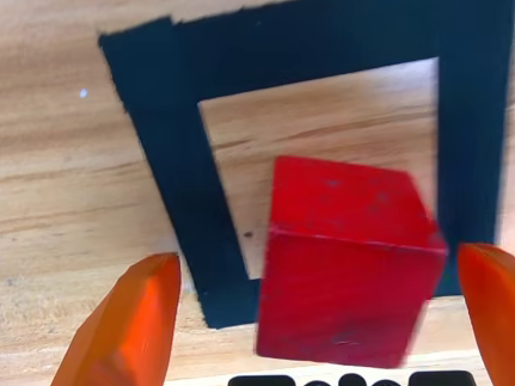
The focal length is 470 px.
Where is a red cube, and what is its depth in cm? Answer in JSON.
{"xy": [347, 263], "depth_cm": 10.6}
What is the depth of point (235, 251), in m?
0.154
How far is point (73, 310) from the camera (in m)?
0.170
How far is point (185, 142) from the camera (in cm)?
13.2
